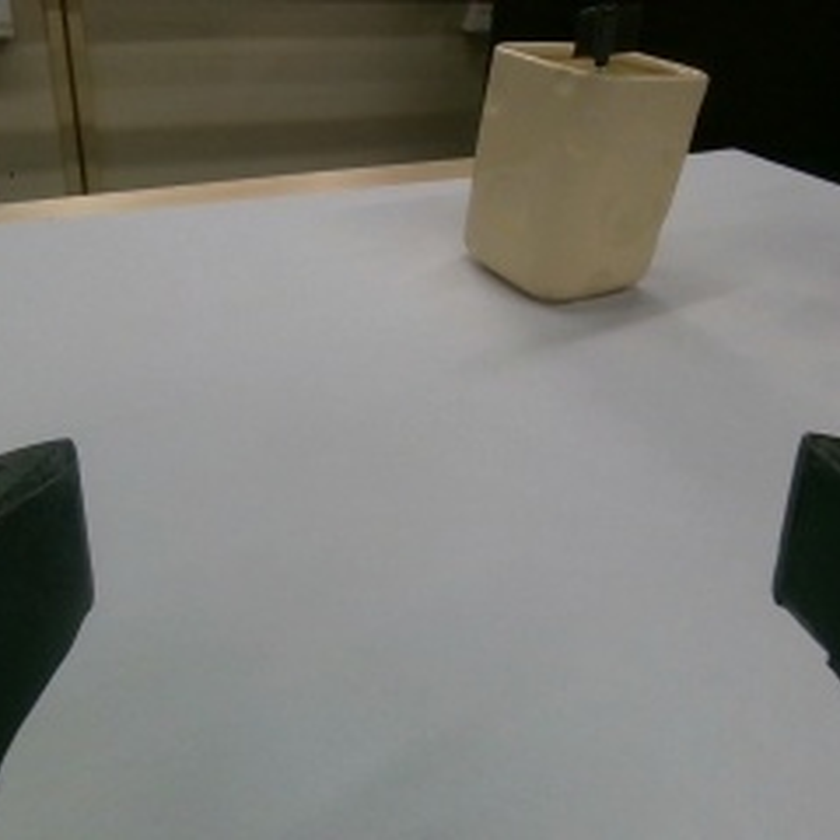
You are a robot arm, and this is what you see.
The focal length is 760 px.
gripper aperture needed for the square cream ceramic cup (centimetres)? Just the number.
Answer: 10
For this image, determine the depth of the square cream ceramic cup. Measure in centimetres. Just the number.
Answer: 33
